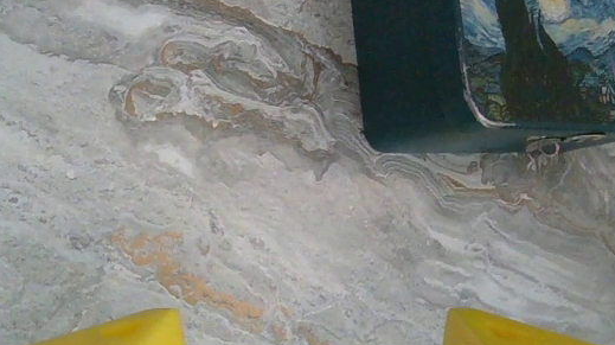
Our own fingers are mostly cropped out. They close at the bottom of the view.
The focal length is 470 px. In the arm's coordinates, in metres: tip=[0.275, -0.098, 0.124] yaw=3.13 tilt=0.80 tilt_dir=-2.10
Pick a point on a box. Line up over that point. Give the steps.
Box: at (538, 5)
Where the gripper would land: (190, 299)
Offset right in the image: about 0.129 m
Offset up in the image: about 0.125 m
Image right, in the arm's axes = (cos(yaw), sin(yaw)) = (cos(3.13), sin(3.13)) = (-1.000, 0.012)
Image up, in the arm's axes = (-sin(yaw), cos(yaw)) = (-0.012, -1.000)
Move = offset right * image right + offset up * image up = 0.129 * (-1.000, 0.012) + 0.125 * (-0.012, -1.000) = (-0.131, -0.123) m
Target = tip + move = (0.275, -0.098) + (-0.131, -0.123) = (0.144, -0.221) m
Distance to move = sqrt((-0.131)^2 + (-0.123)^2) = 0.180 m
Lined up before the move (within 0.02 m)? 0.180 >= 0.02, so no
